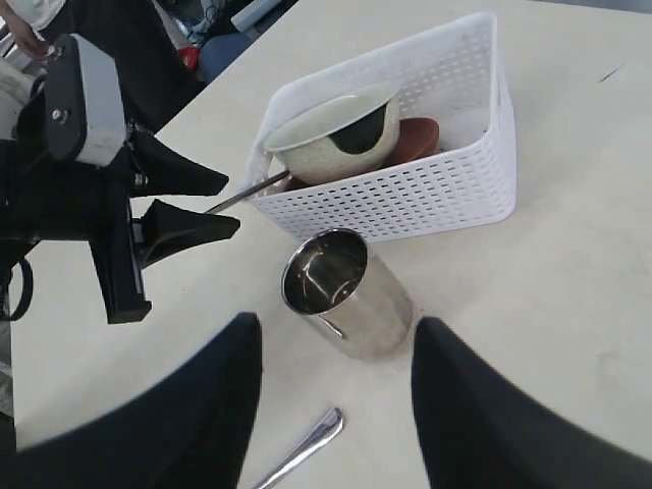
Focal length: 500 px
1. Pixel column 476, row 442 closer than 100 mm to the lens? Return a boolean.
True
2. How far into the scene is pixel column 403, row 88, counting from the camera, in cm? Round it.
About 48 cm.
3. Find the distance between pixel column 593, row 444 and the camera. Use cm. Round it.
About 7 cm.
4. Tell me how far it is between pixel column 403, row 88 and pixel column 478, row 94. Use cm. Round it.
About 7 cm.
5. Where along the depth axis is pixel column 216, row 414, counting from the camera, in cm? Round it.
About 8 cm.
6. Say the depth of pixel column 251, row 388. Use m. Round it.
About 0.11 m.
